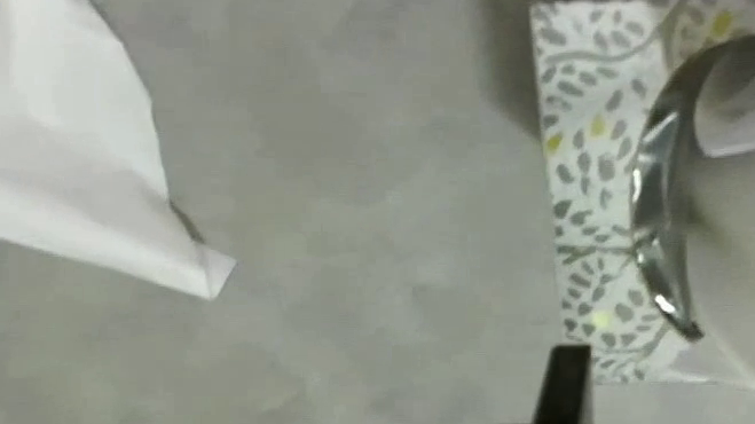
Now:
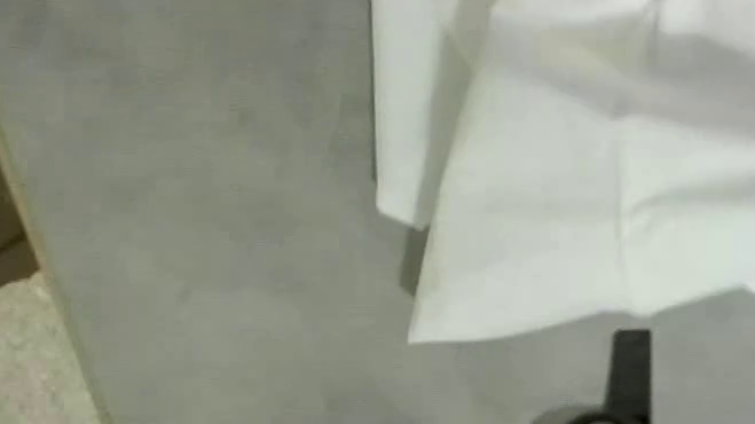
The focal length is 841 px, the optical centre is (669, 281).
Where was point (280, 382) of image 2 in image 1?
out of view
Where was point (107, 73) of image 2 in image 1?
out of view
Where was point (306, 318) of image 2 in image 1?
out of view
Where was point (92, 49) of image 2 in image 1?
out of view
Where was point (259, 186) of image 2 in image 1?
out of view
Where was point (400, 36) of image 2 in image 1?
out of view
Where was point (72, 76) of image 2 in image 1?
out of view
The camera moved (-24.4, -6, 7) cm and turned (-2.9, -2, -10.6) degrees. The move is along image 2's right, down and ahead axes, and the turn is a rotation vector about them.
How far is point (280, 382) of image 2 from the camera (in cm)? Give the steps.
Same point in image 1: out of view, so can't triangulate
Estimated depth: about 42.5 cm
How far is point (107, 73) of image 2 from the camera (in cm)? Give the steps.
Same point in image 1: out of view, so can't triangulate
Estimated depth: about 34.8 cm
